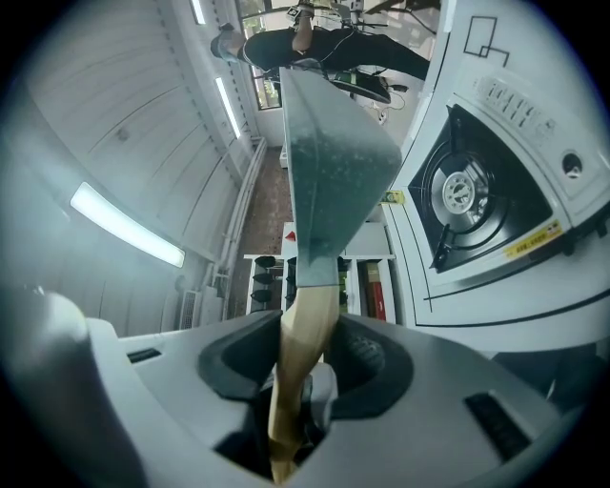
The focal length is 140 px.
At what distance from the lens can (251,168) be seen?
2.935 metres

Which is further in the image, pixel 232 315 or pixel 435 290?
pixel 232 315

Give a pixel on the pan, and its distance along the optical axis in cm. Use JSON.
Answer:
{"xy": [334, 163], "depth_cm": 7.8}

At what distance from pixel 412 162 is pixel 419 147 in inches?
2.14

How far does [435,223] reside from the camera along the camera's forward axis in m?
0.220

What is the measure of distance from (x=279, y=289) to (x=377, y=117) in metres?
3.139

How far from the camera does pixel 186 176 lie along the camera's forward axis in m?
1.611

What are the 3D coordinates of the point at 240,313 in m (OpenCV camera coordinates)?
(-1.056, 1.141, 2.086)

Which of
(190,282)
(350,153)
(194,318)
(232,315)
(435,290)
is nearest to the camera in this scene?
(350,153)

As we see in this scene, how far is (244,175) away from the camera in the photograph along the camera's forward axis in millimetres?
3272

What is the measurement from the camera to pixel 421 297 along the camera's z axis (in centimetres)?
33.8

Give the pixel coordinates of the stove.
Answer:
[477, 201]

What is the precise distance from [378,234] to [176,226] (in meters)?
2.787

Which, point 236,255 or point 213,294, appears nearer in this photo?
point 213,294

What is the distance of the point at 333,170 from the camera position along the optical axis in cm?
7.9

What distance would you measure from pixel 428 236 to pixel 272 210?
9.598ft

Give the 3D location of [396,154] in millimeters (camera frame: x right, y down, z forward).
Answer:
(62, -59, 79)

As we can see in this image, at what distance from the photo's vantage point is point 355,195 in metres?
0.085

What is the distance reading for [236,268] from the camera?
8.005 ft
